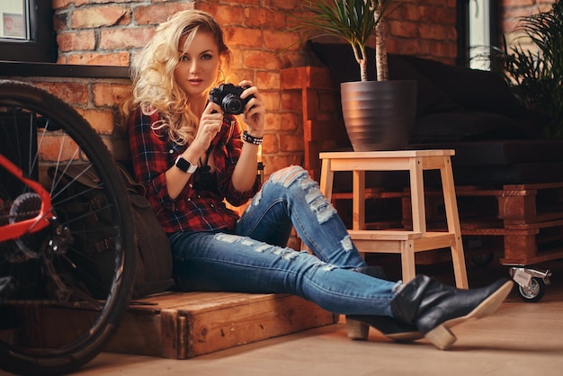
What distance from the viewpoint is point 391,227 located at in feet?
12.3

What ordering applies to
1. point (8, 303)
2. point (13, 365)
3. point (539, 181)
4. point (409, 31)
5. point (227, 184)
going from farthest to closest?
point (409, 31) → point (539, 181) → point (227, 184) → point (8, 303) → point (13, 365)

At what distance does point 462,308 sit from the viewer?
2.35m

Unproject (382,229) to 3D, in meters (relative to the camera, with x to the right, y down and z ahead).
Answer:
(0.38, 0.16, 3.72)

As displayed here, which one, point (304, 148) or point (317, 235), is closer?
point (317, 235)

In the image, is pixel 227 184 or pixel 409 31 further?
pixel 409 31

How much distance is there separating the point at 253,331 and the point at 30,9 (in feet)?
5.04

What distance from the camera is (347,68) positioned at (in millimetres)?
3805

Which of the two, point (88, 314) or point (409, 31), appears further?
point (409, 31)

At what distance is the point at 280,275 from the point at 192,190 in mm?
394

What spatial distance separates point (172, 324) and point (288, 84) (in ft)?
5.24

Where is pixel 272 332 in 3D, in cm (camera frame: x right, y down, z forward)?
(-2, 39, 267)

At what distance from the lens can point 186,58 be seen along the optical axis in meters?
2.83

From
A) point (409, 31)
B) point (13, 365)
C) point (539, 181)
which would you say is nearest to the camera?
point (13, 365)

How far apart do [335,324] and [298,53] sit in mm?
1356

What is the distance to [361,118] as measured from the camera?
3258 mm

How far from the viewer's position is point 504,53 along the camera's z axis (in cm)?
488

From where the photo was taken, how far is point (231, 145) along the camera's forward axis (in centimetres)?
292

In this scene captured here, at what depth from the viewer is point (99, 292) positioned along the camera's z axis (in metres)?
2.50

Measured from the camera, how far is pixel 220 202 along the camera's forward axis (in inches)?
114

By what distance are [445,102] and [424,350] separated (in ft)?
5.54

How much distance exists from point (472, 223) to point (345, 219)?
0.53 m

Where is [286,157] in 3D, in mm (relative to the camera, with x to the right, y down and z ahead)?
(19, -115, 3799)
